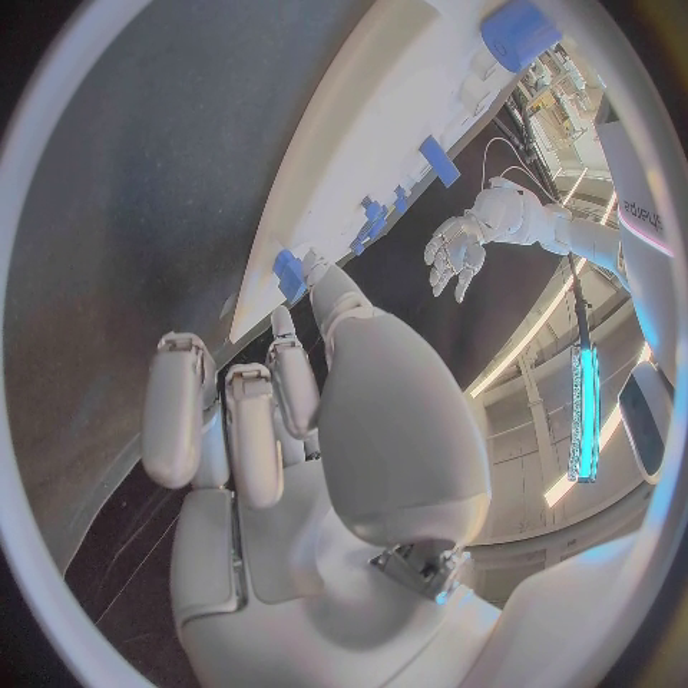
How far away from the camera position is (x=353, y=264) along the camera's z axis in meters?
1.044

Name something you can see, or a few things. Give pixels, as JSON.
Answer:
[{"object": "small blue peg", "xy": [293, 274]}]

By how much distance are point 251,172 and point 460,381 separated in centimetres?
151.1

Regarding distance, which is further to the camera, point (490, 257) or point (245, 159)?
point (490, 257)

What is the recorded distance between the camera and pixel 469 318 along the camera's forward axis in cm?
106.7

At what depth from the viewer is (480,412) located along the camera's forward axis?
2318 mm

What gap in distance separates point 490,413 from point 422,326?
248.0cm

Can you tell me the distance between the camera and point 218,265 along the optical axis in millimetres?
84

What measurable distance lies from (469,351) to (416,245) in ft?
2.248

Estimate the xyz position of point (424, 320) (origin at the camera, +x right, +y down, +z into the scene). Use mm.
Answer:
(541, -113, 1118)

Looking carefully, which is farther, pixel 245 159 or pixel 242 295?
pixel 242 295

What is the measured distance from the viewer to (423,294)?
1068 mm

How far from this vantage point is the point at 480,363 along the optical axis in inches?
45.35

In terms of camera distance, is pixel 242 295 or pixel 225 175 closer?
pixel 225 175

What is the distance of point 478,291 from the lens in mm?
1002

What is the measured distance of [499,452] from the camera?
1.977 m

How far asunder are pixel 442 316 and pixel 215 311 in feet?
4.022

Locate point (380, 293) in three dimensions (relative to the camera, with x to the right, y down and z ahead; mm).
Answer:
(252, -234, 1095)
